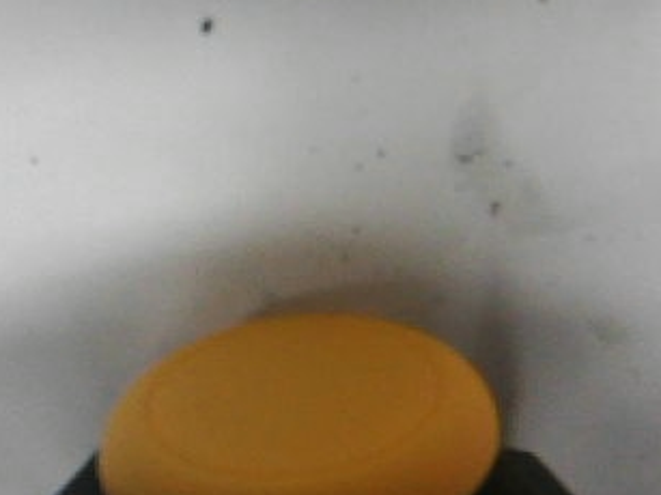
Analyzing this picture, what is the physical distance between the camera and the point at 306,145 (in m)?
0.104

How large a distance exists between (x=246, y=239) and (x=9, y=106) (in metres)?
0.026

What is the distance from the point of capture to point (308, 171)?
0.345 ft

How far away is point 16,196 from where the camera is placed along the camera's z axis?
107 millimetres

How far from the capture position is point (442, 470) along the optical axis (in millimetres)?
95

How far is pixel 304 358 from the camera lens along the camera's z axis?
10.5cm

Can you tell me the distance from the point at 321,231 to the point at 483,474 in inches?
1.15

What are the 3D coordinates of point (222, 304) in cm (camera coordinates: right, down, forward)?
(-1.1, 0.6, 11.1)

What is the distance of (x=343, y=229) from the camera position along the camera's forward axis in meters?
0.107

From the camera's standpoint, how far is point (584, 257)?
0.108m

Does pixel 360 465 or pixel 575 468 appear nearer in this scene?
pixel 360 465

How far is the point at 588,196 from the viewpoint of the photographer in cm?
10.6

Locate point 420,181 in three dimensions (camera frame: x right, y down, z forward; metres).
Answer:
(0.009, -0.007, 0.105)

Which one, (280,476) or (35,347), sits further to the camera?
(35,347)

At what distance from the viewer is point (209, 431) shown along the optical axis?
96mm

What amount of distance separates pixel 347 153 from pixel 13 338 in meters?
0.041

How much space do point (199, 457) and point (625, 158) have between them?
0.165 ft

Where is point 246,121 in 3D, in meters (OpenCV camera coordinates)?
(-0.008, -0.012, 0.104)

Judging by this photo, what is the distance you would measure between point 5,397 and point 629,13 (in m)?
0.075
